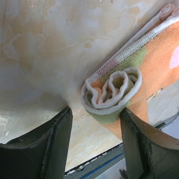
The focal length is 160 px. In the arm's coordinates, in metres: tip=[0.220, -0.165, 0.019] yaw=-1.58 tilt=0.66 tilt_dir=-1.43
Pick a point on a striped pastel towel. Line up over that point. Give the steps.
Striped pastel towel: at (162, 56)
Spot straight below the gripper: (95, 110)
Error right in the picture ≈ 0.080 m
Error up in the picture ≈ 0.031 m
Picture right, in the arm's axes = (cos(yaw), sin(yaw)) = (cos(-1.58), sin(-1.58)) = (-0.009, -1.000)
Picture up, in the arm's axes = (-sin(yaw), cos(yaw)) = (1.000, -0.009)
Move = error right · picture right + error up · picture up = 0.080 · (-0.009, -1.000) + 0.031 · (1.000, -0.009) = (0.030, -0.080) m
Goal = tip + move = (0.220, -0.165) + (0.030, -0.080) = (0.250, -0.245) m
Distance to move = √(0.030² + (-0.080)²) = 0.085 m
Lined up to begin with (within 0.02 m)? 0.085 ≥ 0.02, so no
